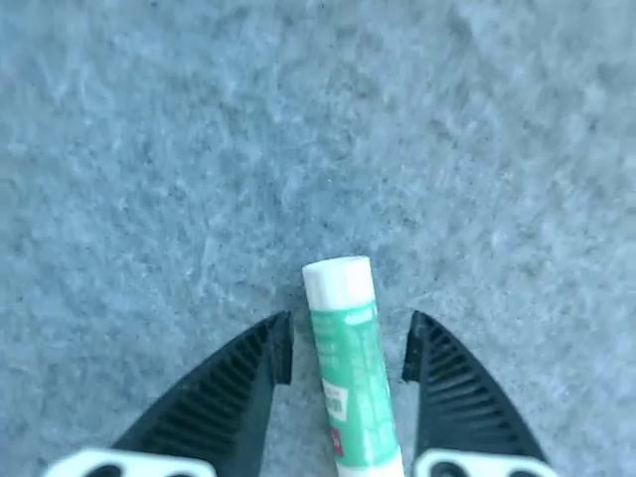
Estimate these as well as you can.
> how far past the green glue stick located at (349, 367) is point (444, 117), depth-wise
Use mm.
24
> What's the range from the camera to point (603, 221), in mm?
153
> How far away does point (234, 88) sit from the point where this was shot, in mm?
146
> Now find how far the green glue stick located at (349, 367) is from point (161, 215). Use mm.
76
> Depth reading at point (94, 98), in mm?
142
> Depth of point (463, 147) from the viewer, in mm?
151
